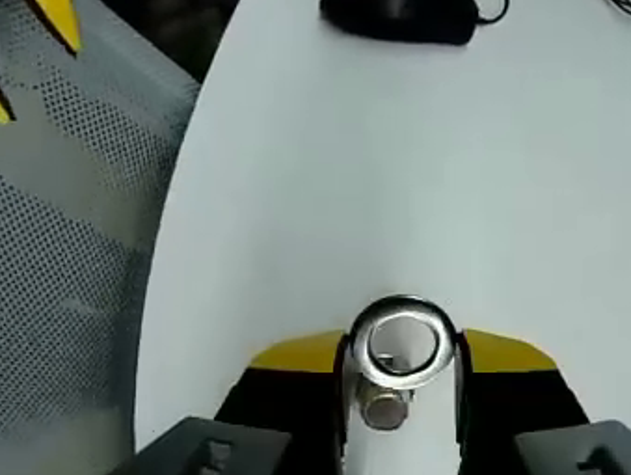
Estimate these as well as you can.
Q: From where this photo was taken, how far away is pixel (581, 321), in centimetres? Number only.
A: 20.1
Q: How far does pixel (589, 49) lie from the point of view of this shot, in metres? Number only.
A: 0.229
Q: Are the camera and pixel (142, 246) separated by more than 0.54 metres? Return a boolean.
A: false
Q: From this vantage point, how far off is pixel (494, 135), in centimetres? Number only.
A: 22.7
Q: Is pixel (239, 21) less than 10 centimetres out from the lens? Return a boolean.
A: false
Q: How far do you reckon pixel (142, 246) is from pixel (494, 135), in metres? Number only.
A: 0.253
